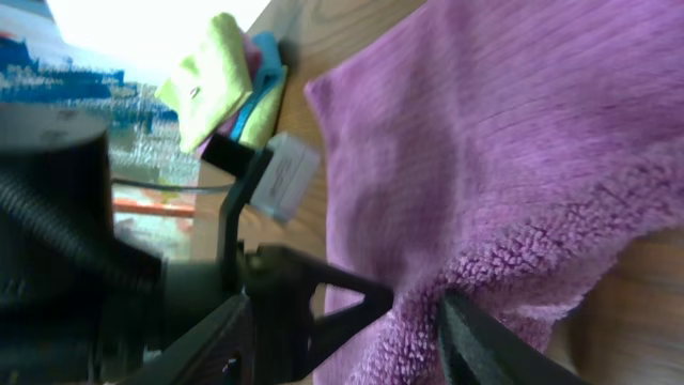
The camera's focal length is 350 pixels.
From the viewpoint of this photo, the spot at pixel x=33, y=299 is 131 millimetres away.
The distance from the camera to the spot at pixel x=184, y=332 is 154 millimetres.
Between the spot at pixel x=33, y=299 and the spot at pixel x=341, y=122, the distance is 229 millimetres.
